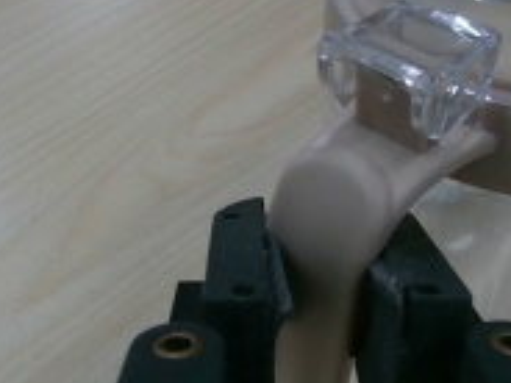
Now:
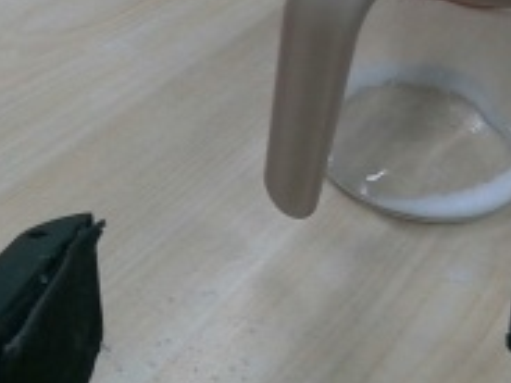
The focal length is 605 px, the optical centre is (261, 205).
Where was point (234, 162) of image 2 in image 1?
hidden
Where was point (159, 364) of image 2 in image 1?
out of view
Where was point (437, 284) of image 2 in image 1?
out of view
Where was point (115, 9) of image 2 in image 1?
[290, 102]
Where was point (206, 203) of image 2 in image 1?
hidden
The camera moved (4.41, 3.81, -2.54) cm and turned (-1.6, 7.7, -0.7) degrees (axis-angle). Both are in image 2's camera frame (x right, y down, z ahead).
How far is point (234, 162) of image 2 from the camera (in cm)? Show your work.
Match in image 1: hidden, so can't triangulate
Depth ≈ 20.6 cm
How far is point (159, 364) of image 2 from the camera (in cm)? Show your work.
Match in image 1: out of view, so can't triangulate
Depth ≈ 15.8 cm
